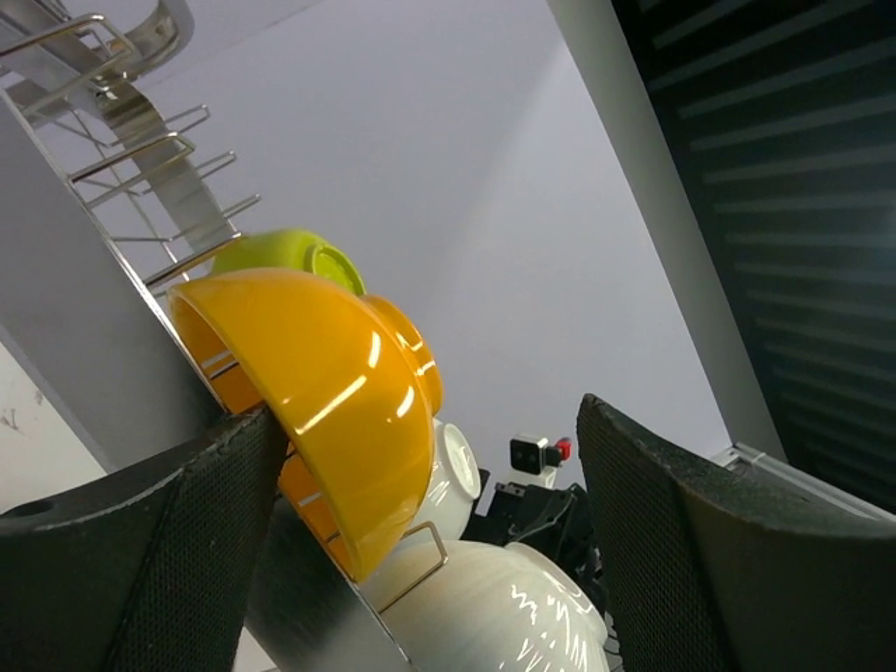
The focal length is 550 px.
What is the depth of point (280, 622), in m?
0.151
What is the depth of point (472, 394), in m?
0.956
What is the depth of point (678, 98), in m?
2.419
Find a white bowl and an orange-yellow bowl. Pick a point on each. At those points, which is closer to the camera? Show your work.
White bowl: pixel (501, 609), depth ≈ 18.0 cm
Orange-yellow bowl: pixel (343, 370), depth ≈ 15.5 cm
Depths: 15.5 < 18.0
Closer to the camera: orange-yellow bowl
